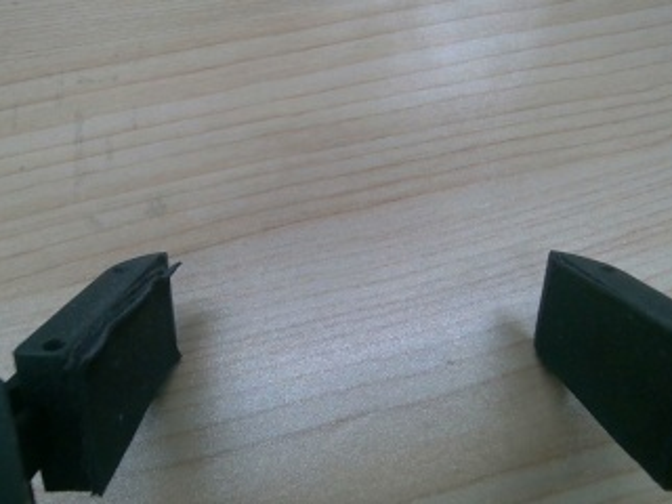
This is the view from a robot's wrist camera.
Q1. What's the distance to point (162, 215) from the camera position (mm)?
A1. I'd say 119 millimeters.

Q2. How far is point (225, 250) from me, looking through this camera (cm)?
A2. Somewhere near 11.6 centimeters.

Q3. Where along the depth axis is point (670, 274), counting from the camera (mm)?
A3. Roughly 119 millimeters from the viewpoint.

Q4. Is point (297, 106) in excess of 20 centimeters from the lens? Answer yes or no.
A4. No.

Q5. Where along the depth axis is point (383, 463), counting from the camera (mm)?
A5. That's 96 millimeters.

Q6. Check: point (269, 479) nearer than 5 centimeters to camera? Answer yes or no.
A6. No.

